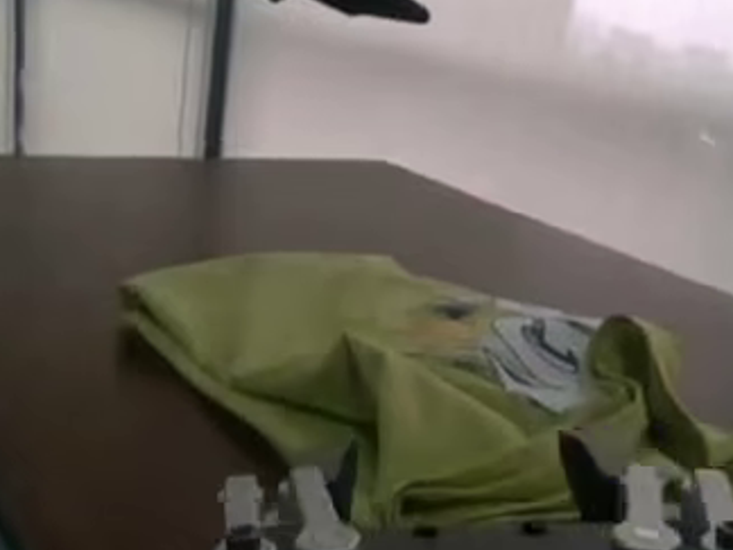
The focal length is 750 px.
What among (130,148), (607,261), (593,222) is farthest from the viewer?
(130,148)

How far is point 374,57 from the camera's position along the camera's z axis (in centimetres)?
120.5

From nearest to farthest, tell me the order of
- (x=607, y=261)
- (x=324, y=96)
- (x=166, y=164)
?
(x=607, y=261) < (x=166, y=164) < (x=324, y=96)

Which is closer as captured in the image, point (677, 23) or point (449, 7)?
point (677, 23)

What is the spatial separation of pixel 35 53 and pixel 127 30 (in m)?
0.670

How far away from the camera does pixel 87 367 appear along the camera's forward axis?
364 mm

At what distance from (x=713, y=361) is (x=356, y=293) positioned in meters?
0.254

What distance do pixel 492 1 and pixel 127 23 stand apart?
3.831ft

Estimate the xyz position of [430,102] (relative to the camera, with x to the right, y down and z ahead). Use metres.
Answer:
(0.099, -0.259, 1.122)

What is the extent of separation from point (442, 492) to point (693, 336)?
0.328 metres

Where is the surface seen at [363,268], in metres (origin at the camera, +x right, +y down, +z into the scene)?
(-0.001, -0.004, 0.457)

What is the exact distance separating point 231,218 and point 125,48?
145.3 cm

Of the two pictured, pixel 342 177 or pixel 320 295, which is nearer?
pixel 320 295

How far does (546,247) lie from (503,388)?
1.296 ft

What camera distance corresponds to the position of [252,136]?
4.946 ft

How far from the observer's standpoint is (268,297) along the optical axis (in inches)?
16.24

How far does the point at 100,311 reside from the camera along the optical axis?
1.401 ft

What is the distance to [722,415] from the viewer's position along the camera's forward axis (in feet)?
1.342

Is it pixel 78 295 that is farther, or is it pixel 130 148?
pixel 130 148

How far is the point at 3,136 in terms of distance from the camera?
268.7 centimetres

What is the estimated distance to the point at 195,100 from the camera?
1.652 meters

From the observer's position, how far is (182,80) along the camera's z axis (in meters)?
1.692

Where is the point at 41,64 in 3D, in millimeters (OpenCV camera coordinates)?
(-981, -639, 2349)
